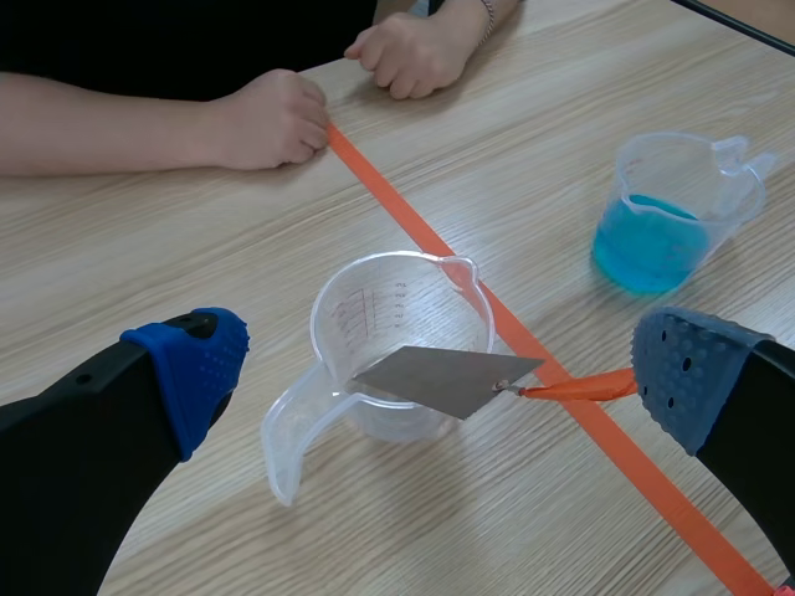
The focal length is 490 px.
- From this photo, how wide is the blue solution (inches)? Answer in a sentence.
- The blue solution measures 2.8 inches across.
- Which is closer to the camera if you compare the handle at pixel (307, 409) and the blue solution? Answer in a sentence.
- Of the blue solution and the handle at pixel (307, 409), the one nearer the lens is the handle.
